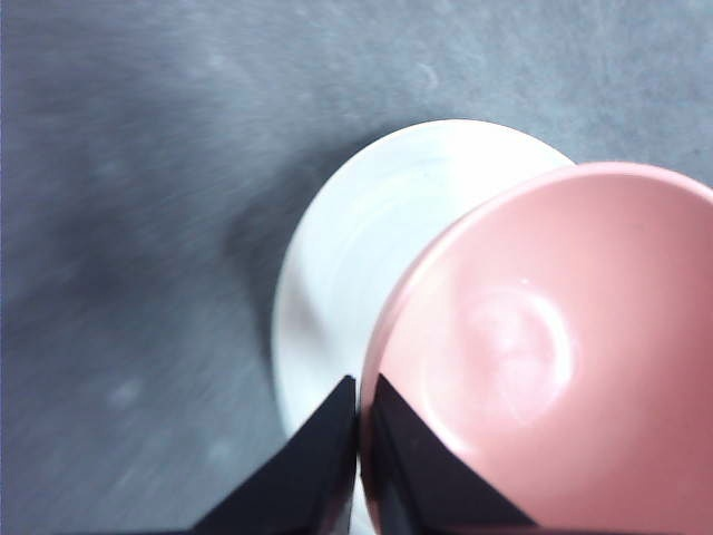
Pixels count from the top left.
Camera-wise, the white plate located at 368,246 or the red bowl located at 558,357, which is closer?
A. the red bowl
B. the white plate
A. the red bowl
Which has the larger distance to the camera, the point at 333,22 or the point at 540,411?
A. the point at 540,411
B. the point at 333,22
B. the point at 333,22
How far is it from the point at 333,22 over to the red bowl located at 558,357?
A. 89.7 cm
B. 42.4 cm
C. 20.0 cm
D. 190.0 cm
C. 20.0 cm
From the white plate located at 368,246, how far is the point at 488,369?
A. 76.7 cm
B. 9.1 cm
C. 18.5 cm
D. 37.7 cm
B. 9.1 cm
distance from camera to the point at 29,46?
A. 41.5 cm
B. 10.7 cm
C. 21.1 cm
C. 21.1 cm
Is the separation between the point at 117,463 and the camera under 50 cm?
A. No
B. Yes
B. Yes
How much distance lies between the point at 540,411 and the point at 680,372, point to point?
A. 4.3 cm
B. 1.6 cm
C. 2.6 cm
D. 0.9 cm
A. 4.3 cm
